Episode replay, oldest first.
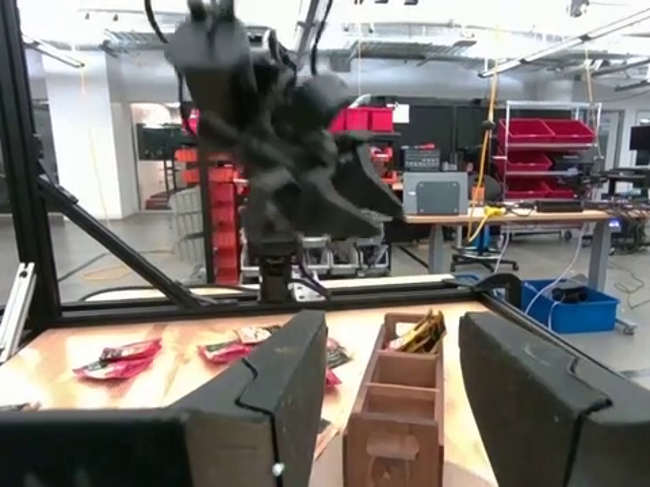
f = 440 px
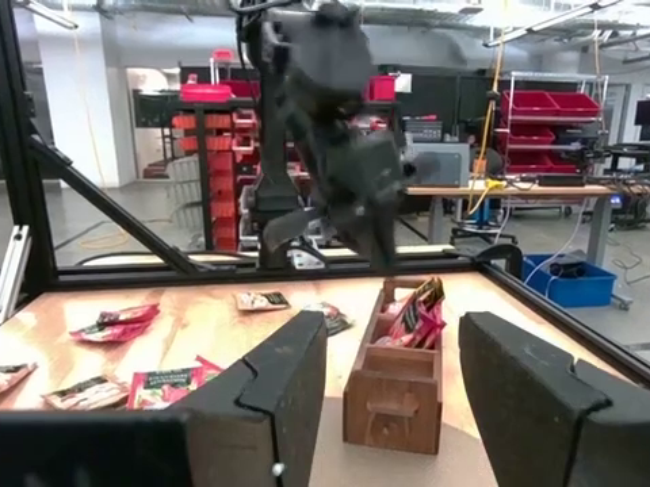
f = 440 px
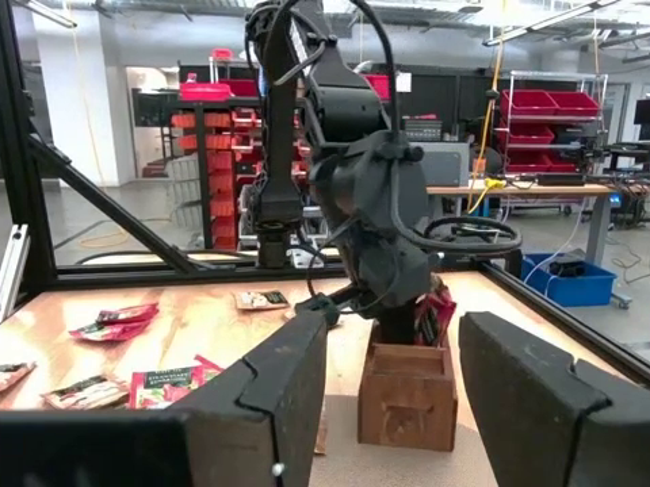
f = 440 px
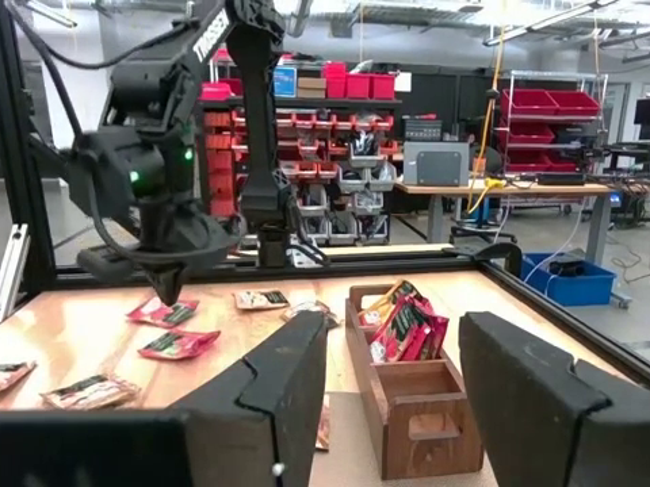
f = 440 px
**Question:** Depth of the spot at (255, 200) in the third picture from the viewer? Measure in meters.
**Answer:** 0.70

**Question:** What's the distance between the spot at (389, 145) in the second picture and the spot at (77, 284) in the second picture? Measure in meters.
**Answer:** 0.59

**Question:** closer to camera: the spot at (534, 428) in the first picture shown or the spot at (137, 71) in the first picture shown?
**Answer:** spot at (534, 428) in the first picture shown

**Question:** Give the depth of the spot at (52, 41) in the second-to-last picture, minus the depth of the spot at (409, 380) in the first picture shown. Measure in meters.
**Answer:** 3.69

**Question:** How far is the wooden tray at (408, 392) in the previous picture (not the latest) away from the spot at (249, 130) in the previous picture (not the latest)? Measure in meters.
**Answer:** 2.24

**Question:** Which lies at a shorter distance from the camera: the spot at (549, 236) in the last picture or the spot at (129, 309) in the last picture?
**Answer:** spot at (129, 309) in the last picture

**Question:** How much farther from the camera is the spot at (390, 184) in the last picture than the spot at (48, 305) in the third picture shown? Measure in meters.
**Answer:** 1.43

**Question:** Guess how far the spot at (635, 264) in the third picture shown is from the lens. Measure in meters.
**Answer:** 3.55

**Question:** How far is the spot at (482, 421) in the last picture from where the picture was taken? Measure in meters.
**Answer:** 0.09

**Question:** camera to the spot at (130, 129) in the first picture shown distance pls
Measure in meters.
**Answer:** 5.02

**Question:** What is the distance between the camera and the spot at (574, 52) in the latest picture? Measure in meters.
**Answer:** 4.68

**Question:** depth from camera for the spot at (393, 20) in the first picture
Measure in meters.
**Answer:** 4.37

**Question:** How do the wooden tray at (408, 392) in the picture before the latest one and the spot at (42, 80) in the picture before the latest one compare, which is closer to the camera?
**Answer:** wooden tray at (408, 392) in the picture before the latest one

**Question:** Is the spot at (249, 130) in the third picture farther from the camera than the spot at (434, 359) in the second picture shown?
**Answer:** yes

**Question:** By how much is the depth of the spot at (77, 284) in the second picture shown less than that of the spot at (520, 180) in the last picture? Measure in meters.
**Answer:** 1.71

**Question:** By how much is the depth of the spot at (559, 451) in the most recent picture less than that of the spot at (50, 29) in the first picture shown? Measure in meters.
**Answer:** 4.32

